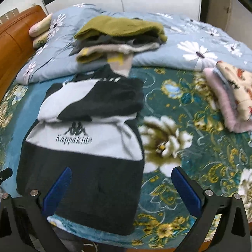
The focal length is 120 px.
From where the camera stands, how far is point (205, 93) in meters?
0.346

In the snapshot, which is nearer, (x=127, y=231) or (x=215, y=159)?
(x=127, y=231)

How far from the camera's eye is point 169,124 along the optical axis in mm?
309

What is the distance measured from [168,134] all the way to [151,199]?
0.542 ft

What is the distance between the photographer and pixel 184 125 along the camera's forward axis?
0.991 feet

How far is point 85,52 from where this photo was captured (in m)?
0.374

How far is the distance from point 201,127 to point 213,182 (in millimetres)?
158

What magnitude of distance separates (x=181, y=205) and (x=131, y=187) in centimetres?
13.4

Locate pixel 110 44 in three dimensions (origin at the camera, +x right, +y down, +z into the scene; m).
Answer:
(-0.055, -0.307, 0.369)

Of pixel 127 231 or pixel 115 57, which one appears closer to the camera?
pixel 127 231

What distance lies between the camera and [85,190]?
0.225 metres

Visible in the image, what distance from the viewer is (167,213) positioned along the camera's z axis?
20.7 centimetres

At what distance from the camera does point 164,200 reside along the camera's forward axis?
0.223 metres

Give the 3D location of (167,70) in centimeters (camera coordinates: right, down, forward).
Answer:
(16.1, -21.5, 40.9)

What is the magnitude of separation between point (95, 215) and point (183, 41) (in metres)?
0.750

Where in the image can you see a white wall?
[160, 7]

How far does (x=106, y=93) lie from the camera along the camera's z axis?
0.303 meters

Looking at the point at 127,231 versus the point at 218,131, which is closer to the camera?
the point at 127,231

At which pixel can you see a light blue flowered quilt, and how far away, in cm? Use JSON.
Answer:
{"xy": [194, 48], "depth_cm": 39.7}
